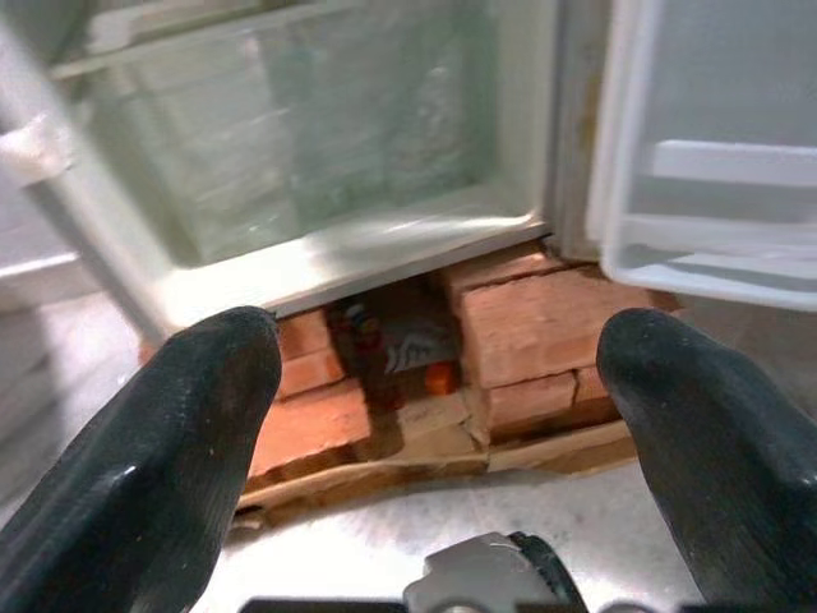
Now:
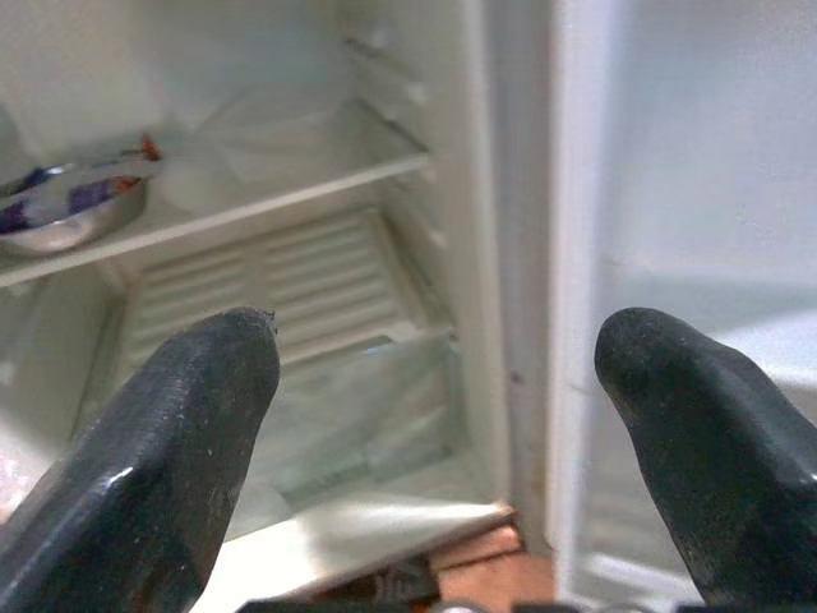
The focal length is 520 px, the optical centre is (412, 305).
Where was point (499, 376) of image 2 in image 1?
out of view
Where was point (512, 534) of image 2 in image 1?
[542, 258]
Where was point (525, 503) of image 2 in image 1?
[564, 178]
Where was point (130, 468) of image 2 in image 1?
on the gripper
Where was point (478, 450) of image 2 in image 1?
[506, 166]
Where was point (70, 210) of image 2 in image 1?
out of view
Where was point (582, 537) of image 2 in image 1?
[651, 95]
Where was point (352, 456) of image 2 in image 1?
[370, 164]
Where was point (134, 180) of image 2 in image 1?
out of view
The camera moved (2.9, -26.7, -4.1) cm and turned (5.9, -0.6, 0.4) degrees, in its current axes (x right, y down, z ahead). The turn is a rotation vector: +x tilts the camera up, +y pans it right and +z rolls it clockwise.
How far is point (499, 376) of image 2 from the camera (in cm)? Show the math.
In image 1: out of view, so can't triangulate
Estimated depth: about 45.1 cm
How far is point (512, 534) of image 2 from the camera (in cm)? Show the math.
In image 1: (542, 258)
Lens distortion: small
Corrected for the turn = (542, 258) rotated by (-5.9, 0.6, -0.4) degrees = (547, 311)
Shift in y = 311 - 534 = -223 px
Pixels from centre = 311 - 305 = 6 px
Depth = (focal length * move down - pixels from centre * move ahead) / shift = (520 * (-26.7) - 6 * (-4.1)) / (-223) = (-13884 - (-24.6)) / (-223) = -13859.4 / (-223) = 62.1 cm
